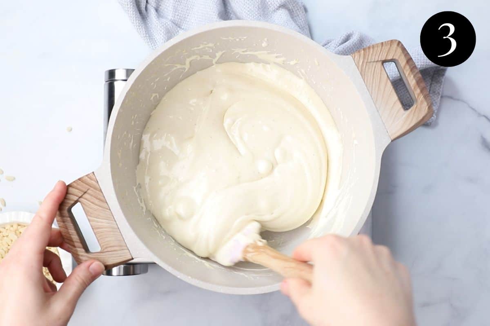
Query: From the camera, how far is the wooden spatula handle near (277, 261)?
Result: The camera is 0.602 m from the wooden spatula handle near (277, 261).
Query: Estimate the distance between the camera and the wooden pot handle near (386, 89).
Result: Around 0.638 m.
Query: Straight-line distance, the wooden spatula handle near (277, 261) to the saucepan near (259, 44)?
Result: That's roughly 0.231 m.
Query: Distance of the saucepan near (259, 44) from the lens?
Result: The depth is 0.701 m.
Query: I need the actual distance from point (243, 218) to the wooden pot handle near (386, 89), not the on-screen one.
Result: About 0.200 m.
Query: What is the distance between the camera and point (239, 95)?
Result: 0.755 m or so.
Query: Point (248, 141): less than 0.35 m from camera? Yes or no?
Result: no
